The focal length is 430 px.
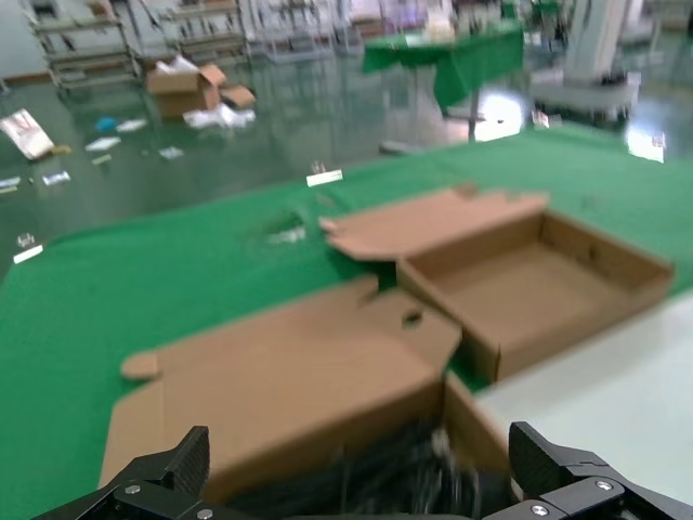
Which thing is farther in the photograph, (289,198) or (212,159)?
(212,159)

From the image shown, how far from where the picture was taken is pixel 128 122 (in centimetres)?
419.2

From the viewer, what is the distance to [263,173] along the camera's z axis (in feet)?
9.439

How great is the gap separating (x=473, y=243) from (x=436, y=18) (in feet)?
7.885

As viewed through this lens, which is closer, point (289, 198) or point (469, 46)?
point (289, 198)

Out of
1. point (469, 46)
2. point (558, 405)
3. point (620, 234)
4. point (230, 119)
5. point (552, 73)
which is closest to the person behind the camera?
point (558, 405)

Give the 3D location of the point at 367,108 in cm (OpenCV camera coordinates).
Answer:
(22.6, -140.3, 399.3)

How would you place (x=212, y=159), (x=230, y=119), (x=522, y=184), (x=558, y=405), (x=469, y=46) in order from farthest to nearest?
(x=230, y=119), (x=212, y=159), (x=469, y=46), (x=522, y=184), (x=558, y=405)

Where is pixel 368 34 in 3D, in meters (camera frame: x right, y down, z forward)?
(0.438, -3.916, 7.387)

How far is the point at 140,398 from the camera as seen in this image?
15.98 inches

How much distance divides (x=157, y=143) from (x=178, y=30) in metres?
4.001

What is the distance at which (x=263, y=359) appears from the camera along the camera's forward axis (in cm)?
42.9

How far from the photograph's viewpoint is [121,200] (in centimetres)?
268.9

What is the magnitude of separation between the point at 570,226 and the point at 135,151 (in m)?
3.654

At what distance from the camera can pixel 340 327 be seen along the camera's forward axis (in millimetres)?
458

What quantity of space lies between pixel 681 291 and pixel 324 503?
483mm

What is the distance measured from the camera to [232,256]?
0.640 meters

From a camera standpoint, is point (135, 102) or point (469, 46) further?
point (135, 102)

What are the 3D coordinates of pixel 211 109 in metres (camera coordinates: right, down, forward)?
(-1.307, -1.466, 4.189)

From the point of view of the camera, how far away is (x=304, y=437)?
326 mm

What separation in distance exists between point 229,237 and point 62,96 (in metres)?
6.289

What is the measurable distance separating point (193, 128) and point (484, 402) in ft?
13.268

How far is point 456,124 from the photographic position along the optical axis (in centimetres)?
340.8
